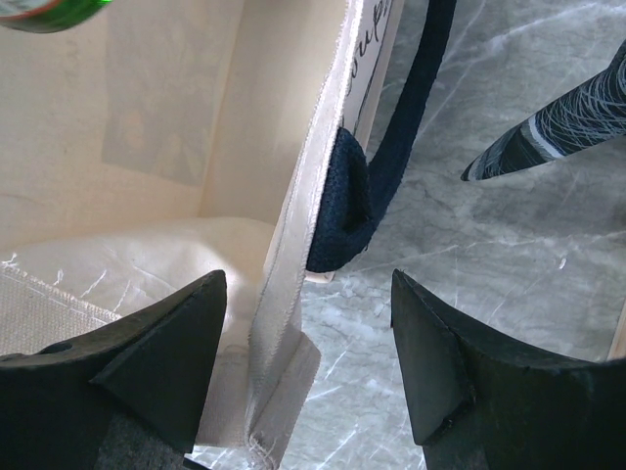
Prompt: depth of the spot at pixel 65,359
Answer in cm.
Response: 6.2

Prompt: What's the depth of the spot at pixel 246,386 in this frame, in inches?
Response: 4.7

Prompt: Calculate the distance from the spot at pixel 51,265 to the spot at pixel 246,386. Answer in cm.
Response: 8.5

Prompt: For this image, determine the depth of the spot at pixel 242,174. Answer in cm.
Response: 34.3

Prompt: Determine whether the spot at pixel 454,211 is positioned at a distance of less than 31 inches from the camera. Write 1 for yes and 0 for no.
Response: 1

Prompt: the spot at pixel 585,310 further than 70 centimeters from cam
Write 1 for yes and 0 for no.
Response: 0

